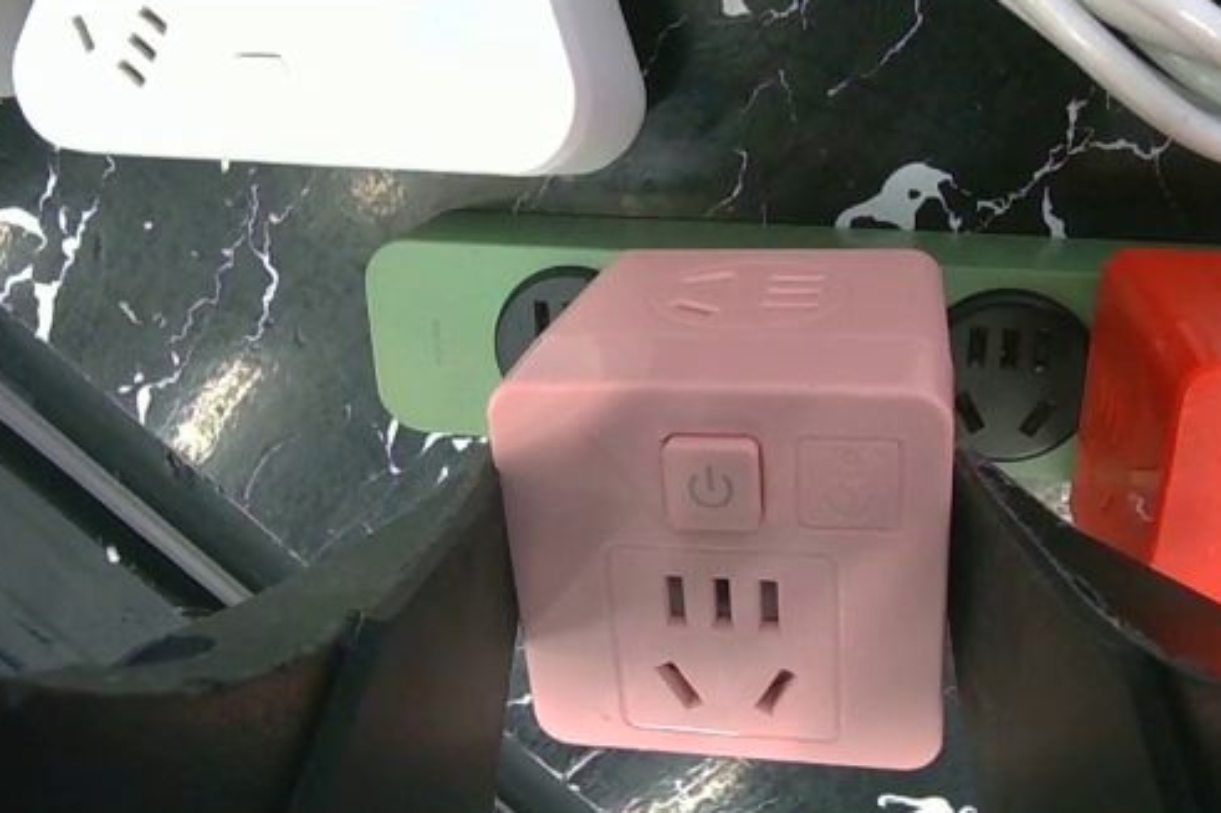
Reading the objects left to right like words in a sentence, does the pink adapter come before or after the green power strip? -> after
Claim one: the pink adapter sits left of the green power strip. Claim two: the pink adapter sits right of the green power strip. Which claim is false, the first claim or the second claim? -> the first claim
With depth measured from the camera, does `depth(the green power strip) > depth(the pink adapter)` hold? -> yes
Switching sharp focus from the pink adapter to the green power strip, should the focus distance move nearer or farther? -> farther
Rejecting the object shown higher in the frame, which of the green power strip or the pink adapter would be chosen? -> the pink adapter
